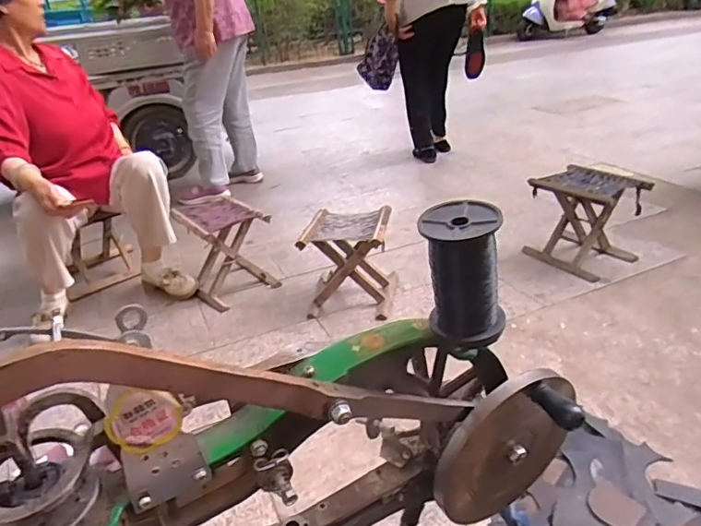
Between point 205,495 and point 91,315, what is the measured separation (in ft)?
4.820

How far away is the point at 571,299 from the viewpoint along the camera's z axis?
146.7 centimetres

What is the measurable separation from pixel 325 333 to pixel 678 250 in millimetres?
1117

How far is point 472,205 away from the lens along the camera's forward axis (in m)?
0.390

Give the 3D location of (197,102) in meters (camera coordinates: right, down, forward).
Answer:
(-0.665, -0.697, 2.291)

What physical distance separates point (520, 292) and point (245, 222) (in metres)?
0.884

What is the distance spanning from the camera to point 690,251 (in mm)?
1604

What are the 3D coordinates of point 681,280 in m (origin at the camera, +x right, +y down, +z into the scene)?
(0.946, 0.051, 1.505)

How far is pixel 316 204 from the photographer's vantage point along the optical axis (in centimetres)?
232.5

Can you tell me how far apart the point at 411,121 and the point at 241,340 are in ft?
5.407

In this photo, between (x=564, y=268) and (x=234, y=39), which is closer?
(x=564, y=268)

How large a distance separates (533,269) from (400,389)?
1.281 m

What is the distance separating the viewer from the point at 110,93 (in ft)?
8.141

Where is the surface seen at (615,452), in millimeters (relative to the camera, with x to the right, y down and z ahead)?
(498, 356, 987)

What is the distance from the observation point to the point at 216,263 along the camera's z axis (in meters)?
1.714

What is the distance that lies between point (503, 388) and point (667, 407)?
845mm

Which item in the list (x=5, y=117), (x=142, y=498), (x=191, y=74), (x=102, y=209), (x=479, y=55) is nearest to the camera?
(x=142, y=498)

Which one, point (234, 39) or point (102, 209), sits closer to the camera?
point (102, 209)

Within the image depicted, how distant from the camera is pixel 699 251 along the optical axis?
1589 millimetres

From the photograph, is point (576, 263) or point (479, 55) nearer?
point (576, 263)

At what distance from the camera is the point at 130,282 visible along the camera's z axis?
1837 mm

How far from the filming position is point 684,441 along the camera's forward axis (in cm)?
103.5

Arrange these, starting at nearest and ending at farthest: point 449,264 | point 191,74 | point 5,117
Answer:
point 449,264
point 5,117
point 191,74
